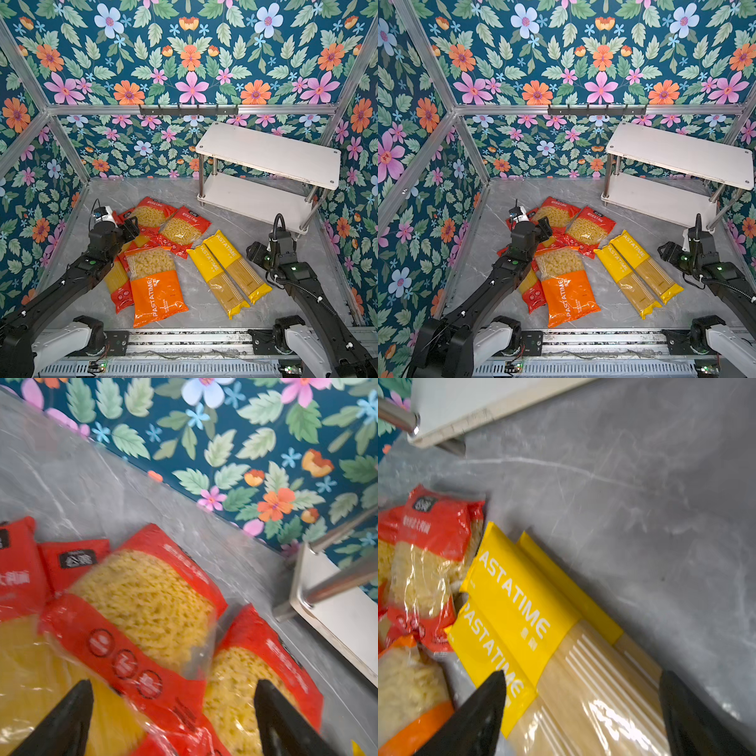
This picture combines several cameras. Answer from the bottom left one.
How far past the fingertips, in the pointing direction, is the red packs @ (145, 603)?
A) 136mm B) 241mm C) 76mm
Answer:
A
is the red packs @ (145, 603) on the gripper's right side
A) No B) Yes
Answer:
A
